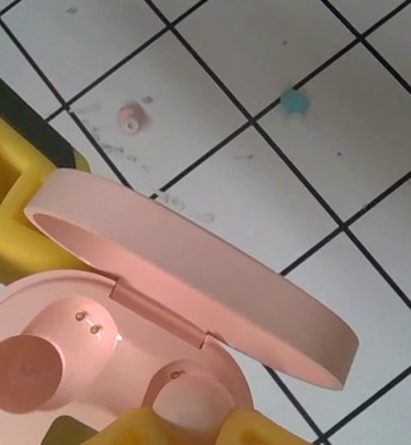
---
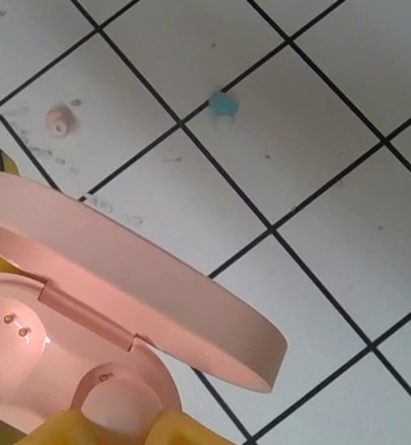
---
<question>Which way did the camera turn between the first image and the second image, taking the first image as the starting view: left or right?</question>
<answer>Right.</answer>
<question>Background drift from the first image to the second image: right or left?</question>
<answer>Left.</answer>
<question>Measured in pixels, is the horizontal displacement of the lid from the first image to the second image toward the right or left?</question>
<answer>Left.</answer>
